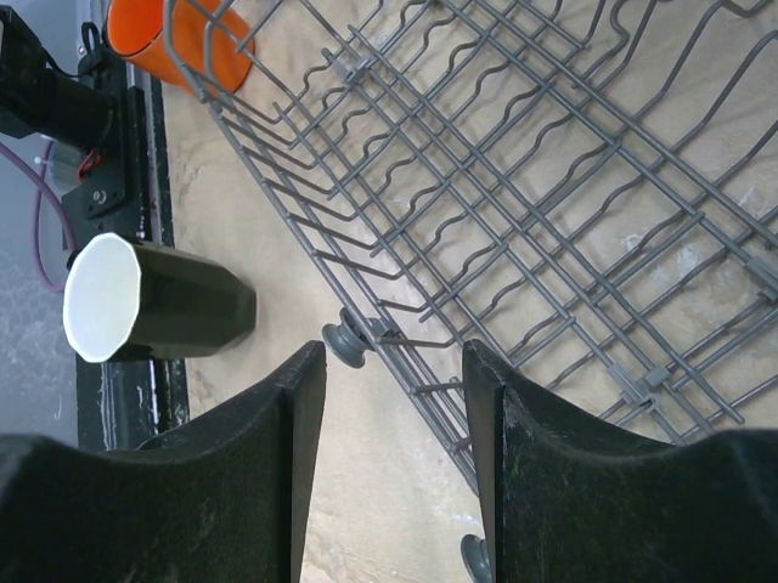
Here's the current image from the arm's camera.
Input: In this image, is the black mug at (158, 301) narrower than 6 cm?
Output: No
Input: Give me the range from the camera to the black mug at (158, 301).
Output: It's roughly 11.7 in from the lens.
